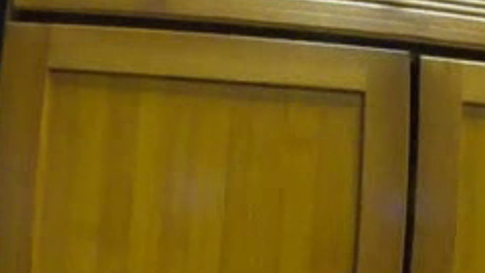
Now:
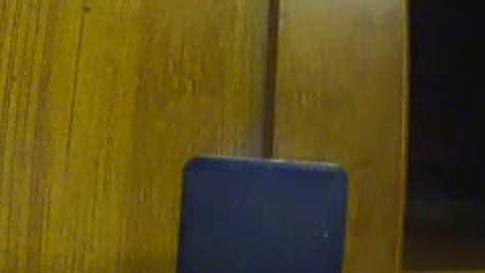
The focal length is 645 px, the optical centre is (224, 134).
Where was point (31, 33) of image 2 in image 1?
[272, 240]
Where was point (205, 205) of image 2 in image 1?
out of view
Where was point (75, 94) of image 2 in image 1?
[289, 262]
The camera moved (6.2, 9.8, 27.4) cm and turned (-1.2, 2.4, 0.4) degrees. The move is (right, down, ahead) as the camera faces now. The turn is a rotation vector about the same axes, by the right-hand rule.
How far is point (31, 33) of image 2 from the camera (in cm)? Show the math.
In image 1: (272, 240)
Lens distortion: too large to triangulate
Depth ≈ 15.0 cm
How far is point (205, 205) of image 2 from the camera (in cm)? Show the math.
In image 1: out of view, so can't triangulate
Depth ≈ 11.4 cm
